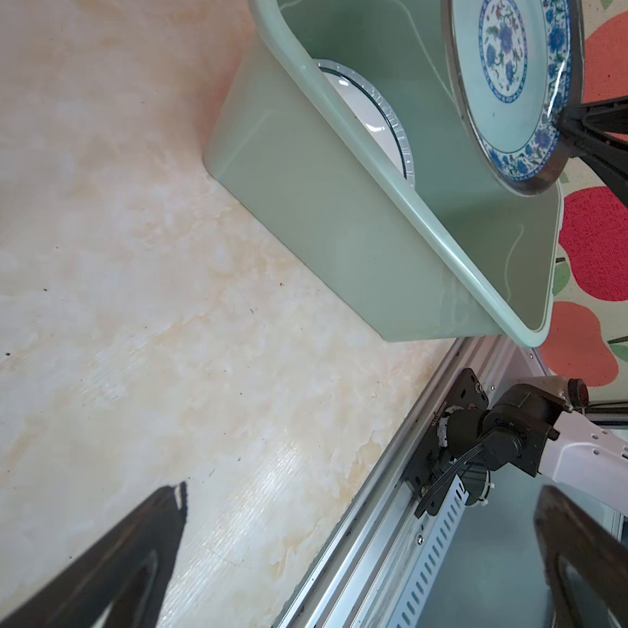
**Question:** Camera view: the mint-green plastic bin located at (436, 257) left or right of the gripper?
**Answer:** right

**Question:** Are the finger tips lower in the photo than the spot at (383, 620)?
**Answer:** no

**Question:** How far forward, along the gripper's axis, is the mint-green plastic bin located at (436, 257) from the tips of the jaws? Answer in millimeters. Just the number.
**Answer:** 208

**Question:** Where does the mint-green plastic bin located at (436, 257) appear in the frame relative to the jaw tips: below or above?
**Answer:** above

